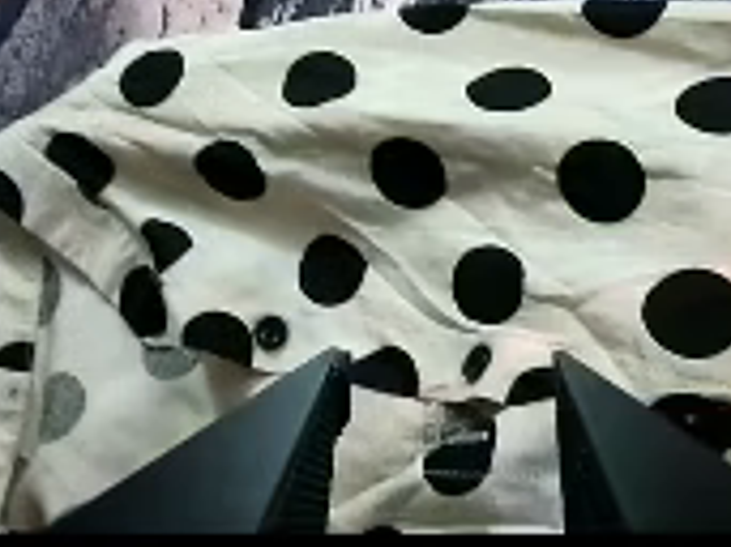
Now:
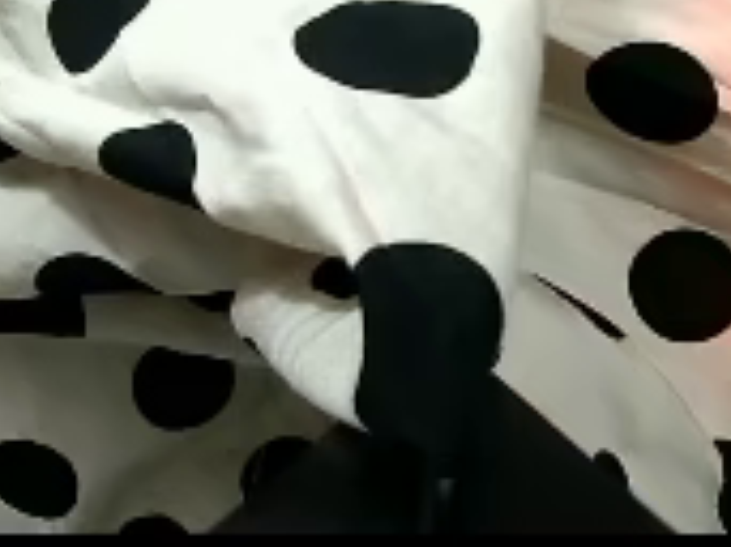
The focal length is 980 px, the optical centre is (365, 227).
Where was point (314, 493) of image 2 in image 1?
on the gripper
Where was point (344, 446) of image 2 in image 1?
on the gripper
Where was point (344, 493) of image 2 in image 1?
on the gripper
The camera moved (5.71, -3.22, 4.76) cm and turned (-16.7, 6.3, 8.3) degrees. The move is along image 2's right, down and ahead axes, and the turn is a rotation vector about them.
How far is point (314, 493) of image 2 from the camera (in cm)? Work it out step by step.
Same point in image 1: it moves with the camera, so can't triangulate
Estimated depth: about 11.0 cm
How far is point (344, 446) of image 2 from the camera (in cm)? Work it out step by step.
Same point in image 1: it moves with the camera, so can't triangulate
Estimated depth: about 12.2 cm
